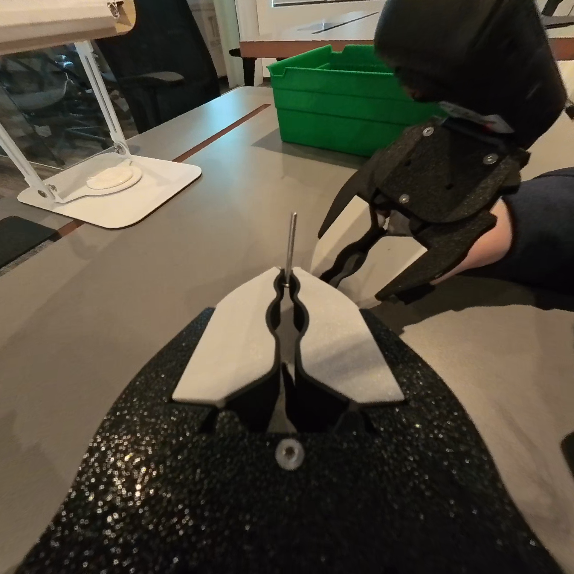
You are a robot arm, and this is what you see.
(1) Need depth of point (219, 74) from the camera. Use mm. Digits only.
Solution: 3556
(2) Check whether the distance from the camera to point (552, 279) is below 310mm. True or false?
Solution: true
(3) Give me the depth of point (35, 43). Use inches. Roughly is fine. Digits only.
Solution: 9
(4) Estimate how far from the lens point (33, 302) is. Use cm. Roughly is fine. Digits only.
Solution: 22
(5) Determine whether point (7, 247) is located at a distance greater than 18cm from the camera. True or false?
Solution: true
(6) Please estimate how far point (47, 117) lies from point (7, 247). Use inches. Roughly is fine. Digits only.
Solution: 121
